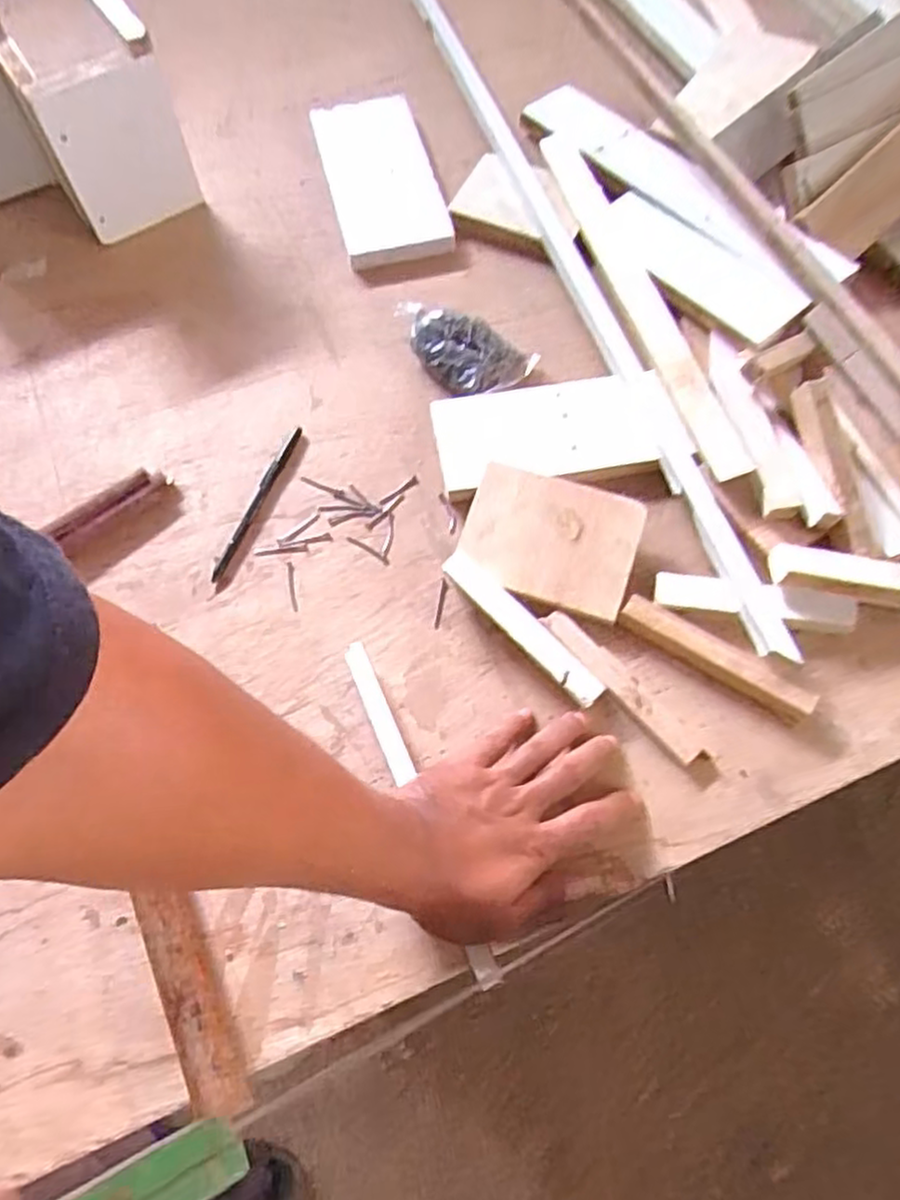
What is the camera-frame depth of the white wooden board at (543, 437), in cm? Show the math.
Edges: (435, 449), (641, 418)
True span across the line of sight ≈ 16.8 cm
Span in the image = √((641 - 435)² + (449 - 418)²) = 208 px
Focal length ≈ 740 px
Depth = focal length · true span / span in the image = 740 · 16.8 / 208 = 59.8 cm
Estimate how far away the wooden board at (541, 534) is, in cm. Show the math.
Edges: (466, 517), (634, 566)
True span across the line of sight ≈ 13.0 cm
Span in the image = √((634 - 466)² + (566 - 517)²) = 175 px
Depth = focal length · true span / span in the image = 740 · 13.0 / 175 = 55.0 cm
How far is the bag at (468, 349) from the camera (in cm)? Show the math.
Edges: (398, 307), (521, 384)
True span across the line of sight ≈ 12.5 cm
Span in the image = √((521 - 398)² + (384 - 307)²) = 145 px
Depth = focal length · true span / span in the image = 740 · 12.5 / 145 = 63.8 cm
